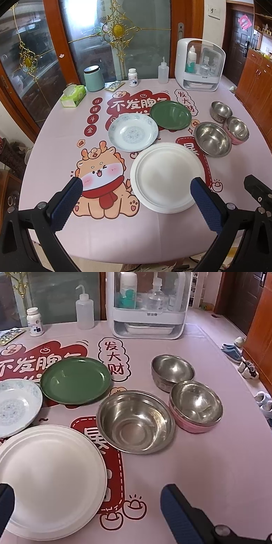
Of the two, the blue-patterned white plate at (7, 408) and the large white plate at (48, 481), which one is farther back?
the blue-patterned white plate
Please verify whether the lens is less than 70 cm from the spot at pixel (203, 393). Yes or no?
yes
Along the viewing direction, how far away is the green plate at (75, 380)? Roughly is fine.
53 cm
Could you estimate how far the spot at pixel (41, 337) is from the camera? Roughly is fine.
67 cm
